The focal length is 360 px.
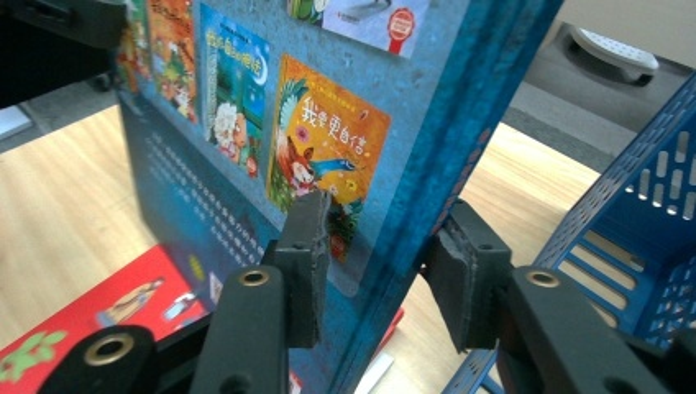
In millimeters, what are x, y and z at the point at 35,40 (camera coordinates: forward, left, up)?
(1097, 964, 485)

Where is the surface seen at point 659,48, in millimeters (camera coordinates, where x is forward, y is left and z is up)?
(1118, -986, 469)

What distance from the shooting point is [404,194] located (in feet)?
0.258

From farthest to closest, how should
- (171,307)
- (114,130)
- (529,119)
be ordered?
(529,119), (114,130), (171,307)

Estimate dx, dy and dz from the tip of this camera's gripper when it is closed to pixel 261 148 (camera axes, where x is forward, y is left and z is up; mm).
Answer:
(17, 40, 24)

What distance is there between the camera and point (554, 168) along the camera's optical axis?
0.386 meters

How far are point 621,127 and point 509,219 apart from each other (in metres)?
1.421

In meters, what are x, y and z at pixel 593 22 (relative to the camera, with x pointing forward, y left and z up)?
(1.173, -0.818, 0.580)

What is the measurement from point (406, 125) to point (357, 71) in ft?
0.056

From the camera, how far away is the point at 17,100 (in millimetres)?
1199

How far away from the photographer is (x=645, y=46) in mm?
1134

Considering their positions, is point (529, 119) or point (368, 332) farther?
point (529, 119)

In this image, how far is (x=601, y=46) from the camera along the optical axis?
1.577 m

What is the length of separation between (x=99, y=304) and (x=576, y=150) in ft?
4.847

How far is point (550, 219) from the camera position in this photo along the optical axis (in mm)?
343

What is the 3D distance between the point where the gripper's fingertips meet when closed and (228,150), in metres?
0.076

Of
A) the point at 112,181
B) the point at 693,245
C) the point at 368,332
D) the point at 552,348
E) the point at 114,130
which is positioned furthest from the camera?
the point at 114,130

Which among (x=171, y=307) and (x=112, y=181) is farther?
(x=112, y=181)

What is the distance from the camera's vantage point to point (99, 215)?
12.77 inches

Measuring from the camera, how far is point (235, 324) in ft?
0.177

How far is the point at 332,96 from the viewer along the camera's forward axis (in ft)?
0.282

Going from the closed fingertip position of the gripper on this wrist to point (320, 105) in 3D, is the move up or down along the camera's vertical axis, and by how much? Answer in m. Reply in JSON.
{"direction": "up", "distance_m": 0.029}

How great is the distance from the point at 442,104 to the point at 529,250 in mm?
299

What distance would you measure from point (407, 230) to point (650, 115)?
6.067ft

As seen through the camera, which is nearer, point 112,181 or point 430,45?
point 430,45

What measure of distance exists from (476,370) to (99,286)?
0.253 meters

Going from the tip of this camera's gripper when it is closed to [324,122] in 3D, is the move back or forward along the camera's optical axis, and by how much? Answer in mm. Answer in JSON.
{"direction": "back", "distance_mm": 22}
